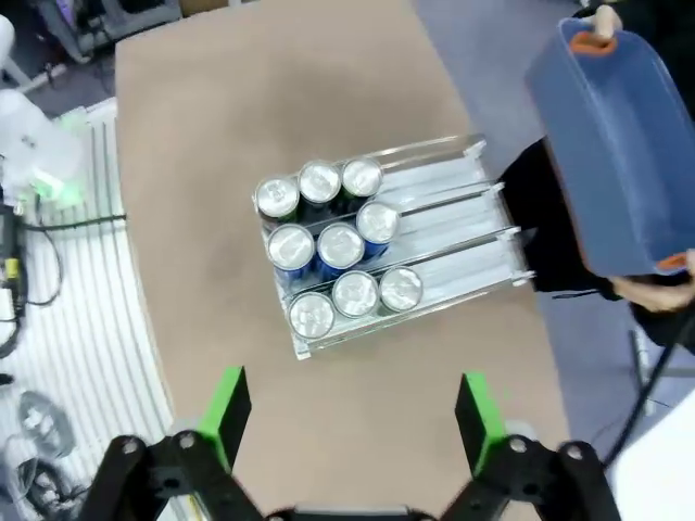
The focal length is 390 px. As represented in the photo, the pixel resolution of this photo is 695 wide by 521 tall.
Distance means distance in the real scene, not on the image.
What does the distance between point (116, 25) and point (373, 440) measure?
1909mm

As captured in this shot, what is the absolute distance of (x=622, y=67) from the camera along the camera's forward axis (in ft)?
1.186

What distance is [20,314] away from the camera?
0.589 metres

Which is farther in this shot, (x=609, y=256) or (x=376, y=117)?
(x=376, y=117)

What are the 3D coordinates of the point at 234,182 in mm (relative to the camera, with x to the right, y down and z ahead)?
(-172, -133, 569)

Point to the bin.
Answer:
[619,152]

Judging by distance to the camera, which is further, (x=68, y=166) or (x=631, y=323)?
(x=631, y=323)

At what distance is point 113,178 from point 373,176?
0.542 meters

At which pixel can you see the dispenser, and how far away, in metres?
(460, 206), 0.603 metres

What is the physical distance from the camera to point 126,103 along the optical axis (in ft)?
1.859

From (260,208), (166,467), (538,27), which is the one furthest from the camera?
(538,27)

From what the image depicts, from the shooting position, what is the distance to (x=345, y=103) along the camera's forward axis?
61.2 centimetres

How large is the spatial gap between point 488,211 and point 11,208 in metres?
0.921

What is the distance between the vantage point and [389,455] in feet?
1.744

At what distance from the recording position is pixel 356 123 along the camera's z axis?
1.996 feet

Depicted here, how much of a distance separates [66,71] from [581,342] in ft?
9.243

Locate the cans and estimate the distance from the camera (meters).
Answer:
[331,248], 0.427 meters

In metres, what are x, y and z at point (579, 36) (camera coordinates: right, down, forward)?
(0.262, -0.263, 0.327)

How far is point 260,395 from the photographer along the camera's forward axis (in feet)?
1.723

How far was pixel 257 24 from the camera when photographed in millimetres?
620
